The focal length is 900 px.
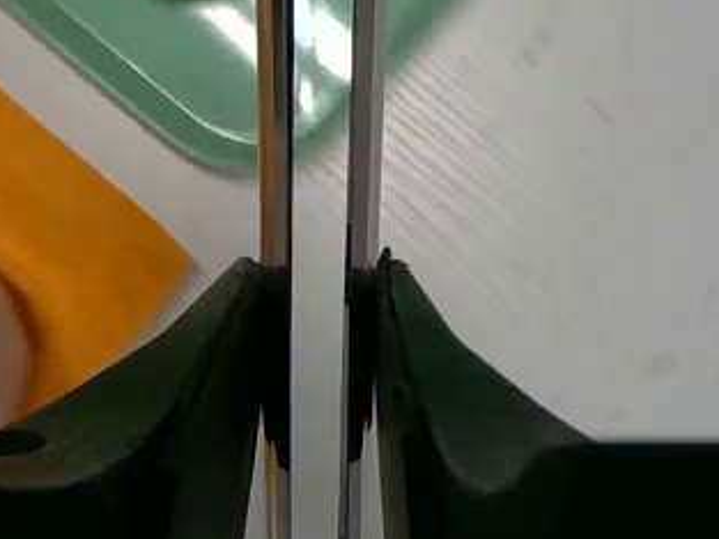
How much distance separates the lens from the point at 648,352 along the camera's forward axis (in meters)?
0.34

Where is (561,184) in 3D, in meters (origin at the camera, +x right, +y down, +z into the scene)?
(0.074, -0.032, 0.330)

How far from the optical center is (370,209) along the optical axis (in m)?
0.33

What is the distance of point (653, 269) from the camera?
33.5cm

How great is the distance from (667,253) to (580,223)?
35 millimetres

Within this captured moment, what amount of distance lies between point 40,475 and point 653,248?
30.3cm

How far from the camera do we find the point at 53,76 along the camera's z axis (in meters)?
0.32

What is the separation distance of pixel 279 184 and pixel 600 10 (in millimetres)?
135

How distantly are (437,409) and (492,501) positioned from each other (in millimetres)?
41

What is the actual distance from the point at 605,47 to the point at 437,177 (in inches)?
3.12

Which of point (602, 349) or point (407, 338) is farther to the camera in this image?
point (602, 349)

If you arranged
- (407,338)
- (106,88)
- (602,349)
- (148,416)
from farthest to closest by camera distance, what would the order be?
(602,349), (106,88), (407,338), (148,416)

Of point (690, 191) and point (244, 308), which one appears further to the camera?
point (690, 191)

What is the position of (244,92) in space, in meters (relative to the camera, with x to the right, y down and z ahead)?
(-0.041, -0.063, 0.316)

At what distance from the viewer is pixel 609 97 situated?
32.8 centimetres

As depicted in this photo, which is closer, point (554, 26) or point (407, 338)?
point (407, 338)

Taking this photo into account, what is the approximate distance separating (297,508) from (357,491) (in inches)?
0.88

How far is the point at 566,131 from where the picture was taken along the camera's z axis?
0.33 meters

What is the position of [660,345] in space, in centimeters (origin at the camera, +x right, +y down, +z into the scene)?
(11.2, 2.8, 33.8)

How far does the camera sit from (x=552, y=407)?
0.34m

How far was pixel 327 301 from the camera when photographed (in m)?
0.33

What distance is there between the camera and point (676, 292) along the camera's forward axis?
33.7cm

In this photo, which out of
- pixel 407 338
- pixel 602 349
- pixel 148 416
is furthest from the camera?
pixel 602 349
